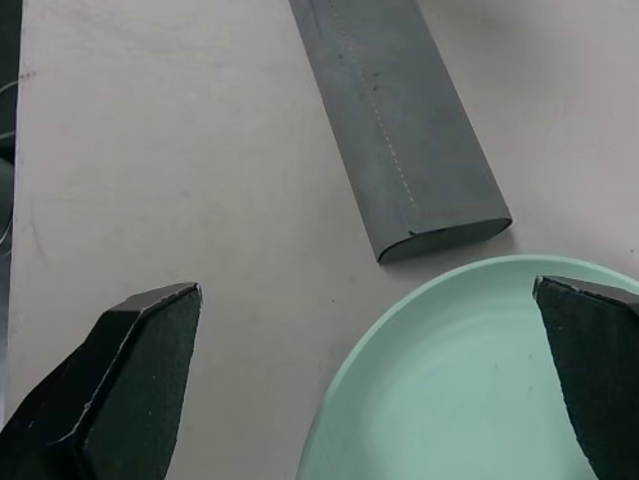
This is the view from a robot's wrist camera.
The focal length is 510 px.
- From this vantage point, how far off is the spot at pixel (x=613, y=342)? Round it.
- About 8 centimetres.
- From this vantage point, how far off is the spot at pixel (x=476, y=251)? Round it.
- About 20 centimetres.
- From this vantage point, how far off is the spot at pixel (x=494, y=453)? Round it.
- About 17 centimetres.
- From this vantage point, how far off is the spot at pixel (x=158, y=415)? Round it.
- About 8 centimetres.
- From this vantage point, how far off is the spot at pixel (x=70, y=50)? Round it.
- About 21 centimetres.
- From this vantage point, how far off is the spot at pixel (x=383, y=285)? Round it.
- About 20 centimetres.
